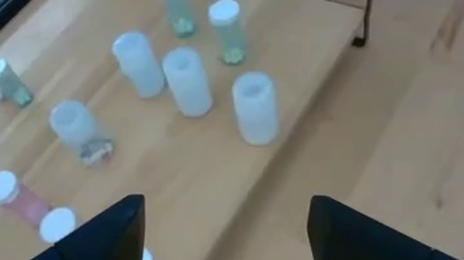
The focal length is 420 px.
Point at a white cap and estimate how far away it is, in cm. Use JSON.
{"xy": [58, 224], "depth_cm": 29.7}
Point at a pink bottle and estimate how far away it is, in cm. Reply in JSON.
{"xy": [8, 194], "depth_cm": 32.0}
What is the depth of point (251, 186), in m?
0.347
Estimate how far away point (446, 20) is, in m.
0.444
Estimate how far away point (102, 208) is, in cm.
36.7
